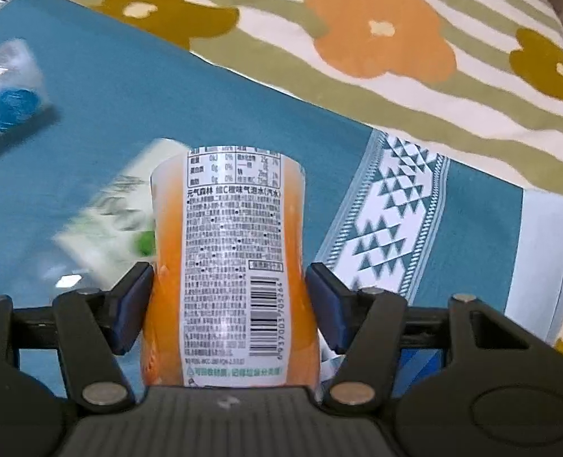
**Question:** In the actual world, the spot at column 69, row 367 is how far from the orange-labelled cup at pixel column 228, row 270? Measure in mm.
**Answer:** It's about 53mm.

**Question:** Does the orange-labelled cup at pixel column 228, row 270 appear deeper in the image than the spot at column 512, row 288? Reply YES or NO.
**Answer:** NO

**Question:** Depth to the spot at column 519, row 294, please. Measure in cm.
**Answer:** Depth: 25.4cm.

